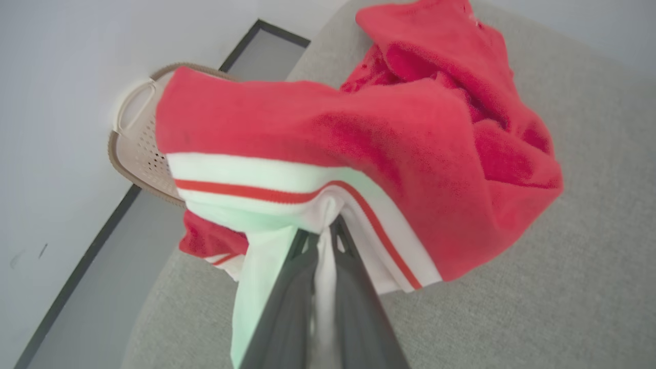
Question: Tell me the distance from the viewpoint to the point at [421, 70]. Give it in cm. Return JSON.
Answer: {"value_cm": 17.5}

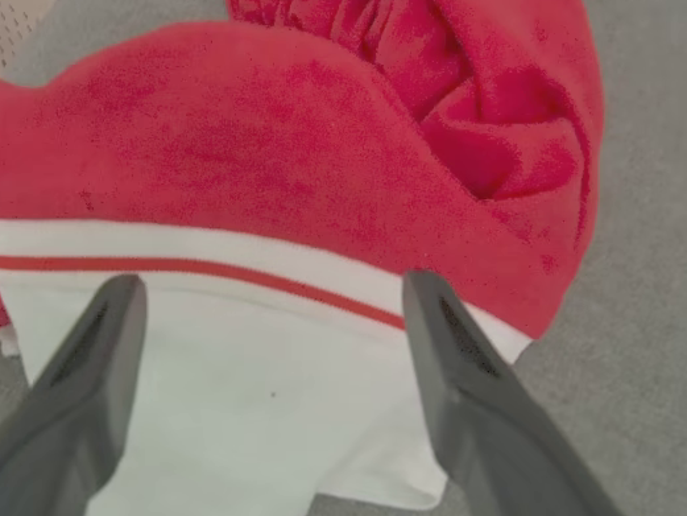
Question: Tell me the distance from the viewpoint to the point at [164, 108]. Give it in cm. Return JSON.
Answer: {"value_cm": 16.9}

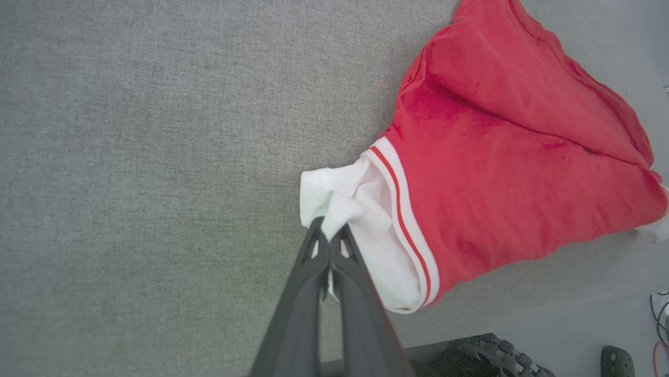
Question: Tell me the distance from the viewpoint to the point at [423, 114]. Give it in cm. Return JSON.
Answer: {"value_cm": 18.3}

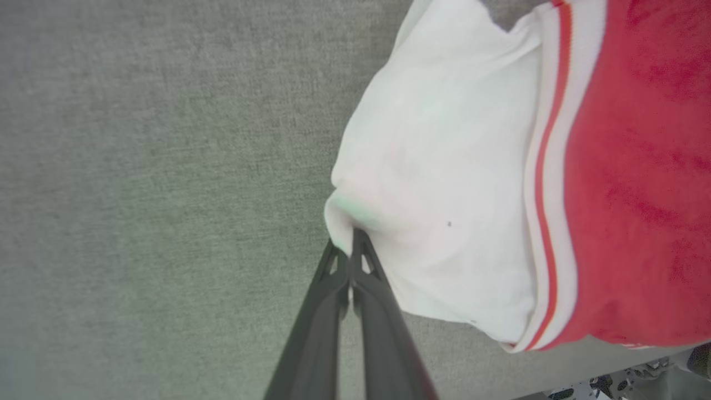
Question: Tell me the distance from the viewpoint to the point at [209, 384]. Give it in cm. Return JSON.
Answer: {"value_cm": 12.8}

